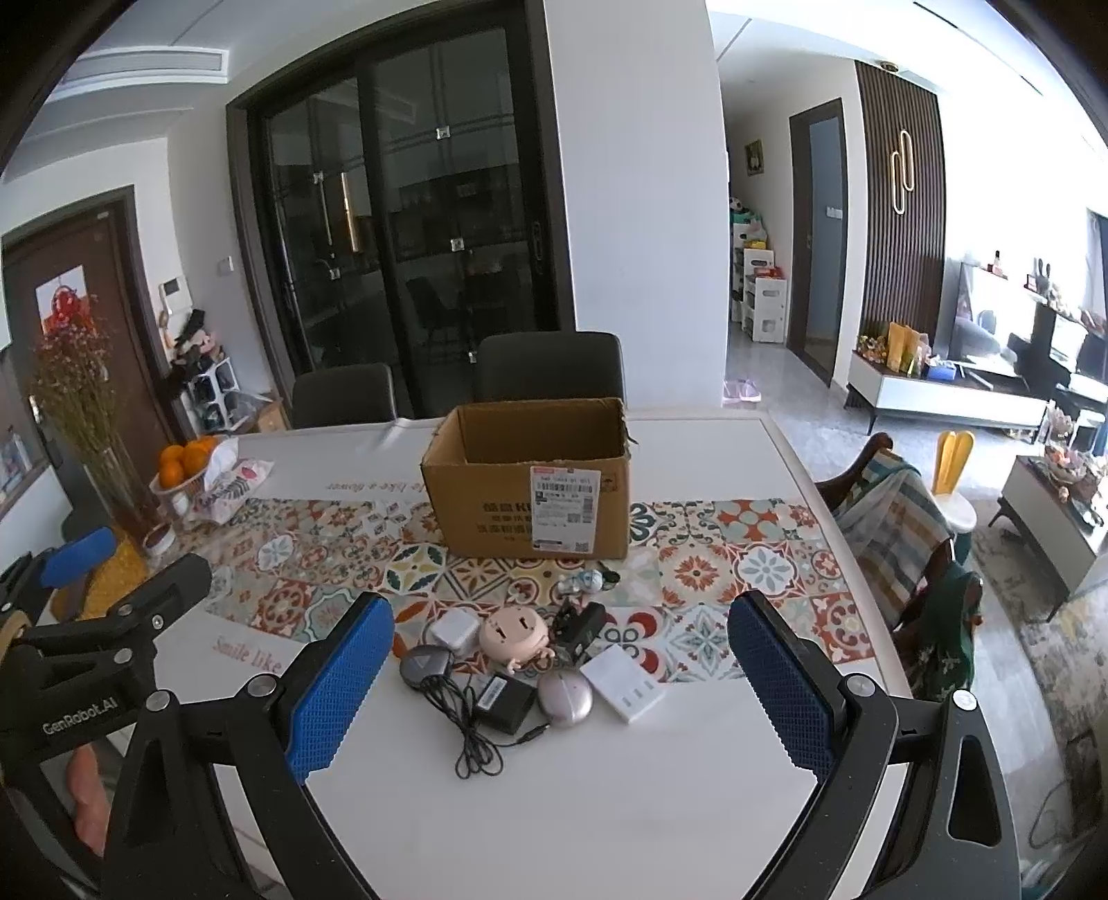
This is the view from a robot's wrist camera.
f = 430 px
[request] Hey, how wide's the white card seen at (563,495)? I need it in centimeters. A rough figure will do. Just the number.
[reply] 7
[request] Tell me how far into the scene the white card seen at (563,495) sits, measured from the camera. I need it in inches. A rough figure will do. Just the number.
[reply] 18
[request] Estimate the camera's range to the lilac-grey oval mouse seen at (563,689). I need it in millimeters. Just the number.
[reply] 346
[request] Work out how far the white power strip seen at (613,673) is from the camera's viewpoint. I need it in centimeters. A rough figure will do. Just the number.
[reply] 37
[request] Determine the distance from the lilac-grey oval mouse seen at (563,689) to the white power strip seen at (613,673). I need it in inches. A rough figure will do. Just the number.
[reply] 2
